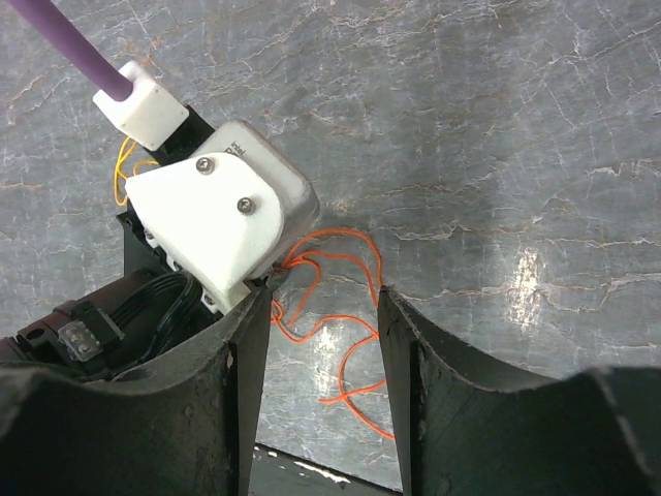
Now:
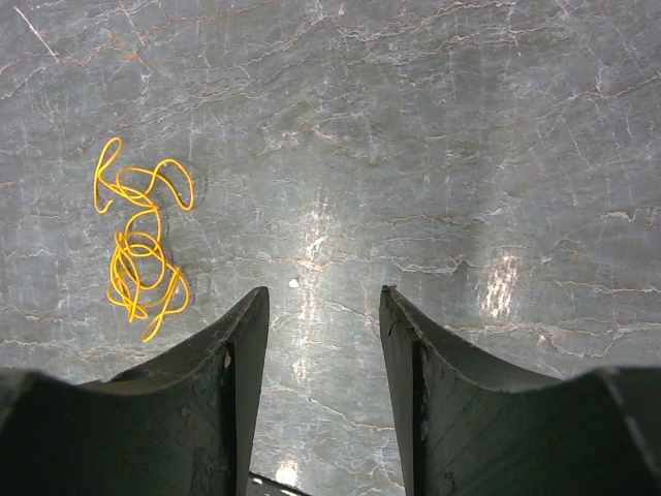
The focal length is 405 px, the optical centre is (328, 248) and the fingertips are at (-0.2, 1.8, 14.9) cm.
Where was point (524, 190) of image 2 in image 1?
[511, 154]
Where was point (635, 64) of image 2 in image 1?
[610, 25]
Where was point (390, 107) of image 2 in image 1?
[382, 86]
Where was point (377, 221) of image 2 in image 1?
[374, 194]
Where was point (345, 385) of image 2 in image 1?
[351, 355]
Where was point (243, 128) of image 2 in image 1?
[247, 117]
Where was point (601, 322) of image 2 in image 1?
[595, 277]
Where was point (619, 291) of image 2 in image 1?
[610, 245]
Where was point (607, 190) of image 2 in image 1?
[592, 147]
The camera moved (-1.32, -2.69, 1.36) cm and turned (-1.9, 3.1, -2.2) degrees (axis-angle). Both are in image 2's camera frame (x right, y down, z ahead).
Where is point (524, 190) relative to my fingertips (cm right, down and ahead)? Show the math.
Match in image 1: (511, 154)
Lens distortion: small
Without the rotation = (511, 154) rotated by (1.9, -3.1, 2.2) degrees = (490, 149)
Shift in y = 149 - 190 = -41 px
Pixels from centre = 149 - 248 = -99 px
Depth = (focal length · move down - pixels from centre · move ahead) / shift = (405 · (-2.69) - (-99) · 1.36) / (-41) = (-1089.45 - (-134.64)) / (-41) = -954.81 / (-41) = 23.3 cm
Right of the camera = (x - centre x) · depth / focal length = (524 - 328) · 23.3 / 405 = 11.3 cm
Down from the camera = (y - centre y) · depth / focal length = (190 - 248) · 23.3 / 405 = -3.3 cm
From the fingertips = (right, down, depth) - fingertips = (11.3, -3.3, 23.3) - (-0.2, 1.8, 14.9) = (11.5, -5.1, 8.4) cm
If I closed now, would that point be between the fingertips? no
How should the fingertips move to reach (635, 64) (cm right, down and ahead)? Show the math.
Match in image 1: (610, 25)
Lens distortion: small
Without the rotation = (610, 25) rotated by (1.9, -3.1, 2.2) degrees = (592, 26)
Shift in x = 592 - 635 = -43 px
Pixels from centre = 592 - 328 = 264 px
Depth = (focal length · move right - pixels from centre · move ahead) / shift = (405 · (-1.32) - 264 · 1.36) / (-43) = (-534.6 - 359.04) / (-43) = -893.64 / (-43) = 20.8 cm
Right of the camera ≈ 16.0 cm
Down from the camera ≈ -9.6 cm
From the fingertips = (right, down, depth) - fingertips = (16.0, -9.6, 20.8) - (-0.2, 1.8, 14.9) = (16.2, -11.4, 5.9) cm
If I closed now, would that point be between the fingertips? no
